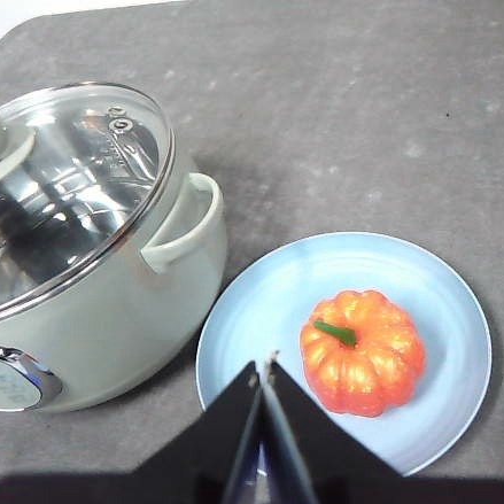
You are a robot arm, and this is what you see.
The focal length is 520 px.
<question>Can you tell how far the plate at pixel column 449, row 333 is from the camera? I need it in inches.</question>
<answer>About 14.1 in.</answer>
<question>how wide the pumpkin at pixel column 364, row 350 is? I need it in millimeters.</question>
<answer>About 74 mm.</answer>
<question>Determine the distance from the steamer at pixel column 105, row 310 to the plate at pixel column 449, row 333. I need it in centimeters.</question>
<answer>About 23.1 cm.</answer>
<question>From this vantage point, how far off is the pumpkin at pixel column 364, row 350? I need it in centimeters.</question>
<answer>About 31.2 cm.</answer>
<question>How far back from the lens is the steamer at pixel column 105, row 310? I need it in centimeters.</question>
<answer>About 32.2 cm.</answer>
